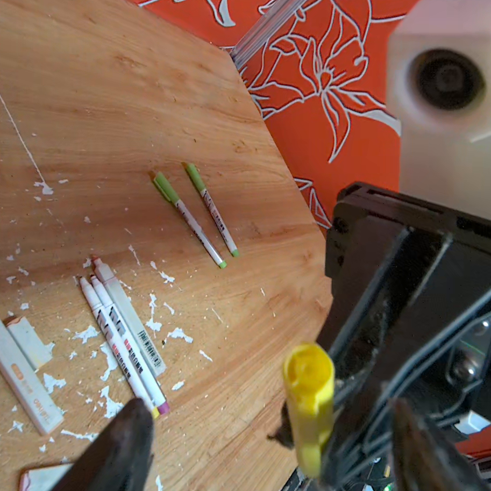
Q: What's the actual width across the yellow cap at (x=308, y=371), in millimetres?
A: Just about 11 mm.
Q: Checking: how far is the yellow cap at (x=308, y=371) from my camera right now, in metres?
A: Estimated at 0.086 m.
